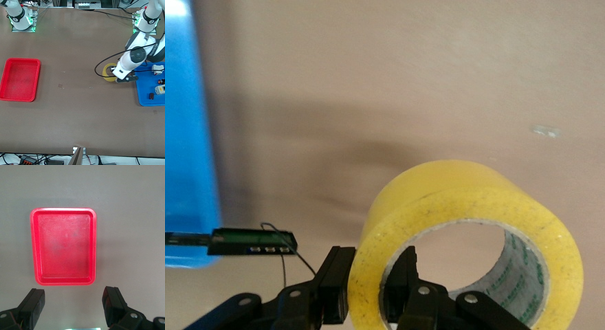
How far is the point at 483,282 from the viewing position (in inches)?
6.49

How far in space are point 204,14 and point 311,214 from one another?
0.705 feet

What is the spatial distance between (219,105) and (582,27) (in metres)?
0.351

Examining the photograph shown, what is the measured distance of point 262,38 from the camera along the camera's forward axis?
9.60 inches

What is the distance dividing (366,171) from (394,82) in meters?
0.095

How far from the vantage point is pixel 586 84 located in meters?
0.255

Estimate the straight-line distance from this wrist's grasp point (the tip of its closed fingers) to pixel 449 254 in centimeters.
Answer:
18.1

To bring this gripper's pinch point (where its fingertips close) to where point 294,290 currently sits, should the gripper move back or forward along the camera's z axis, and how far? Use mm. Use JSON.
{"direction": "back", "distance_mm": 51}

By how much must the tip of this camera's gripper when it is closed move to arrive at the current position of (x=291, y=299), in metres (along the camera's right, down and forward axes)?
(-0.028, -0.010, -0.058)

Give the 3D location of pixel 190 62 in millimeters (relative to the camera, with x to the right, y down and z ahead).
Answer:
(-166, -89, 223)

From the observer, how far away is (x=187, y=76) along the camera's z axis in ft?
0.745

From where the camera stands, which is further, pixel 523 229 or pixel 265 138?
pixel 265 138

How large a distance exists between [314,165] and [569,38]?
275 mm

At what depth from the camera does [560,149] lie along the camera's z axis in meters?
0.276

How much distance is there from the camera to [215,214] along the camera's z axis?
0.903 ft

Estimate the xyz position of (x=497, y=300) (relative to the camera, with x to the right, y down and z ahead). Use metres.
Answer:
(0.061, 0.074, 0.147)

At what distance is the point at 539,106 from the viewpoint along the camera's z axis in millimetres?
262

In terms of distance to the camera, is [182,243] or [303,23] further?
[303,23]

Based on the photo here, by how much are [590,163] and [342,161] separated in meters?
0.263

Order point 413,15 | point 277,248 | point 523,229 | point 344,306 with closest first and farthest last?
point 523,229
point 344,306
point 277,248
point 413,15

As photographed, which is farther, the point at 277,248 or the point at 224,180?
the point at 224,180

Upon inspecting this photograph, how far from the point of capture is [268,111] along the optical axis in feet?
0.870

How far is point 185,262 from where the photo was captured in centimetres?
28.5

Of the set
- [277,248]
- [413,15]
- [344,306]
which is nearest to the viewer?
[344,306]

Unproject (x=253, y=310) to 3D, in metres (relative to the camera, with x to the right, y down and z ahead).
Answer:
(-0.051, 0.055, 0.102)

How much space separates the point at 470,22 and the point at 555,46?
8.4 centimetres

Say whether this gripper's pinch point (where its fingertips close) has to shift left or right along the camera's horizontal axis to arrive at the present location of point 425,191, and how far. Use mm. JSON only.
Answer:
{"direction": "right", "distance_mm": 26}
